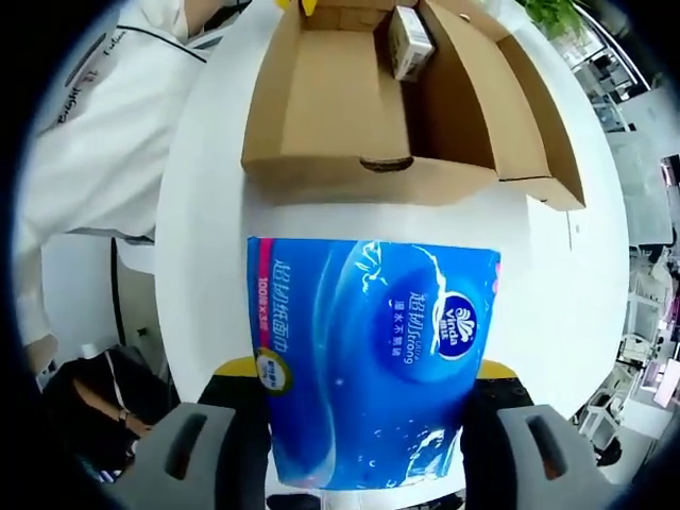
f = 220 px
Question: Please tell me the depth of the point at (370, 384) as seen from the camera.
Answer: 6.3 cm

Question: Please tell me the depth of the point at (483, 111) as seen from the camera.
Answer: 11.5 cm

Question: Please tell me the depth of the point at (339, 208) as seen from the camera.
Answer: 19.5 cm

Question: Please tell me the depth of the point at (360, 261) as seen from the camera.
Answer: 6.7 cm

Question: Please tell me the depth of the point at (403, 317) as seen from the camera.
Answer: 6.5 cm

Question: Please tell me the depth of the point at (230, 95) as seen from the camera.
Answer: 18.0 cm

